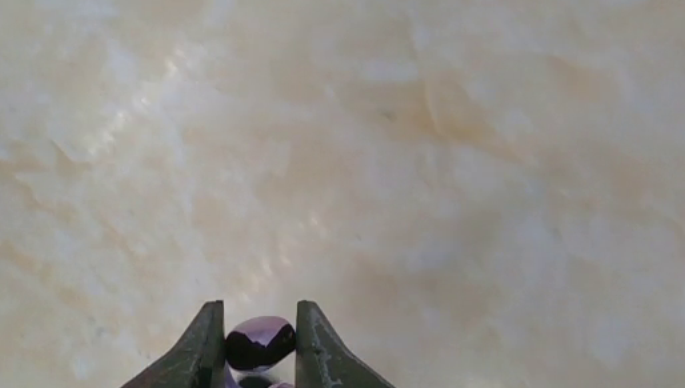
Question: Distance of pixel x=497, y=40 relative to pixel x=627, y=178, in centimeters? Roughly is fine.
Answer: roughly 8 centimeters

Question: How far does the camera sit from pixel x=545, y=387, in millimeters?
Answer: roughly 249 millimeters

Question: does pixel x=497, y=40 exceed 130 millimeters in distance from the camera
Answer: yep

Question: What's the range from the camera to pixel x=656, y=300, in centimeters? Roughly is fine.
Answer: roughly 25 centimeters

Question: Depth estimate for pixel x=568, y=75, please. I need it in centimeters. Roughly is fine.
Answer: roughly 26 centimeters

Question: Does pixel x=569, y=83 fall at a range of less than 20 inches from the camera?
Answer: yep

